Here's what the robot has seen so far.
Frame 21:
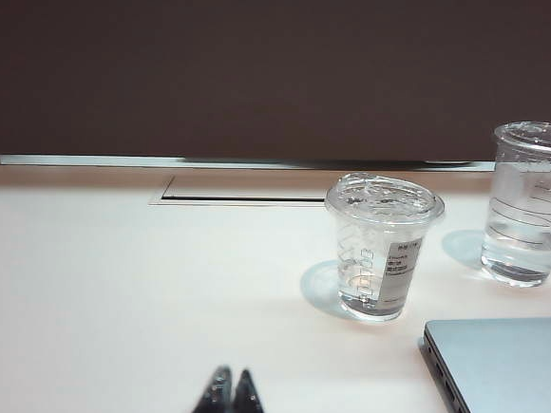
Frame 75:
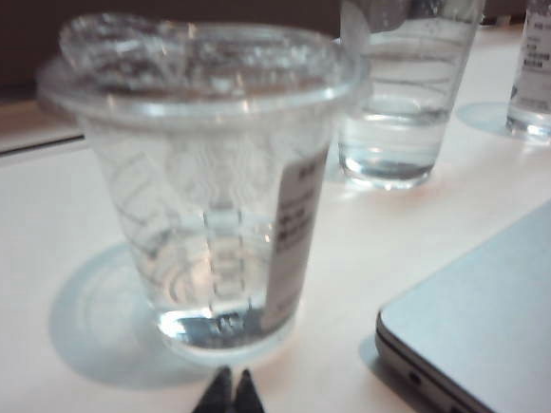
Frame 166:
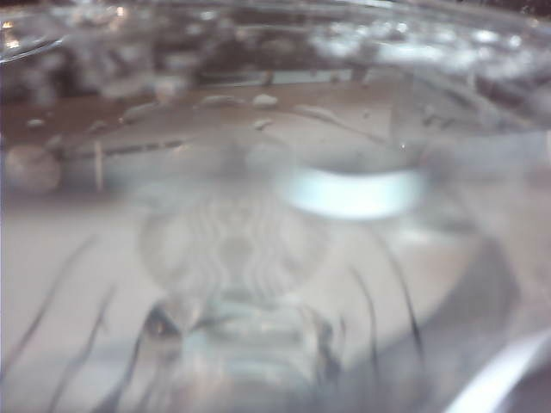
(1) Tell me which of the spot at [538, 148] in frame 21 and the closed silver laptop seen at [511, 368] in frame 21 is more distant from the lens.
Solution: the spot at [538, 148] in frame 21
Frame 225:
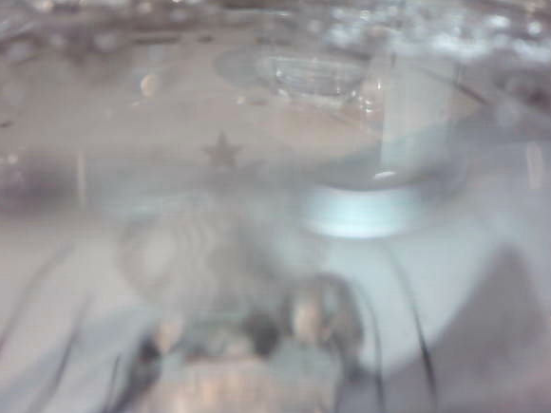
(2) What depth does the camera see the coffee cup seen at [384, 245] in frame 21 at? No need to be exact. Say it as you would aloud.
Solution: thirty-four centimetres
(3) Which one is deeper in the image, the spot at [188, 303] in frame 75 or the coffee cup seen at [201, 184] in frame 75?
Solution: the spot at [188, 303] in frame 75
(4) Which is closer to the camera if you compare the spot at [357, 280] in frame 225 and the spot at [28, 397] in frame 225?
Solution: the spot at [28, 397] in frame 225
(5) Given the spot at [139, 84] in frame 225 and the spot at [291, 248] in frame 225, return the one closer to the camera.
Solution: the spot at [291, 248] in frame 225
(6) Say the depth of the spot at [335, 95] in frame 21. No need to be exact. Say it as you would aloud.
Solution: sixty-eight centimetres
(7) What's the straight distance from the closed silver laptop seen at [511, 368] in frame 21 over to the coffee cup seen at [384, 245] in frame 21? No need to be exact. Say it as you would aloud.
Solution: twelve centimetres
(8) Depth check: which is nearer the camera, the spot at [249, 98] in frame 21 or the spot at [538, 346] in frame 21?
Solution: the spot at [538, 346] in frame 21
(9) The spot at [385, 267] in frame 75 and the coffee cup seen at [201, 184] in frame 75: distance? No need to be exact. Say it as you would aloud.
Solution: thirteen centimetres
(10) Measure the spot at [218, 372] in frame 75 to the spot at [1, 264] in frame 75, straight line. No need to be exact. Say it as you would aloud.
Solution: thirteen centimetres
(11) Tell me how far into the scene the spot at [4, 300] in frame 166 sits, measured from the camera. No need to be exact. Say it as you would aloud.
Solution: sixteen centimetres
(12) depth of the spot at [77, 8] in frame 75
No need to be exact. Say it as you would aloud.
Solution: forty-two centimetres
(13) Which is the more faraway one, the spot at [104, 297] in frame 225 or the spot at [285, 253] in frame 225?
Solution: the spot at [285, 253] in frame 225
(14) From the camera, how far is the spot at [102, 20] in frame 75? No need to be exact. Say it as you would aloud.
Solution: forty-four centimetres
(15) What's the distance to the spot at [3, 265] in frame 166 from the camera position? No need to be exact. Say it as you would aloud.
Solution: eighteen centimetres
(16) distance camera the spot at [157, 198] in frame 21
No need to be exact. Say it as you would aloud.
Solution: sixty-two centimetres
